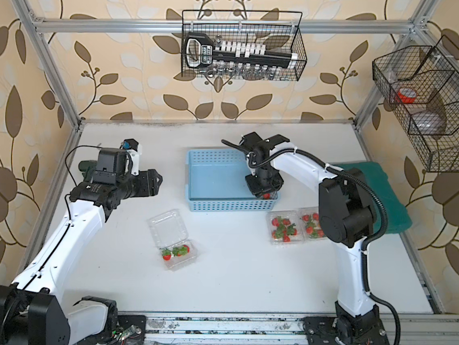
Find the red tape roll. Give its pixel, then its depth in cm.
(405, 95), 82.9 cm
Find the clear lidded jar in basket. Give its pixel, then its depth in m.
(419, 123), 0.736 m
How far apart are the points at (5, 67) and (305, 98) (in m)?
1.033
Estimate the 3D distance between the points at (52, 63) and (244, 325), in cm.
103.5
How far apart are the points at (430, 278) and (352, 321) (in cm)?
42.8
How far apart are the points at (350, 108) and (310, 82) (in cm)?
24.8
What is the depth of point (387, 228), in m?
0.514
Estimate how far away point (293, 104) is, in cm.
120.9
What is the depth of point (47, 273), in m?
0.437
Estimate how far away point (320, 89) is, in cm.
114.5
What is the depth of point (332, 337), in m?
0.744
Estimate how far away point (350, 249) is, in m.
0.584
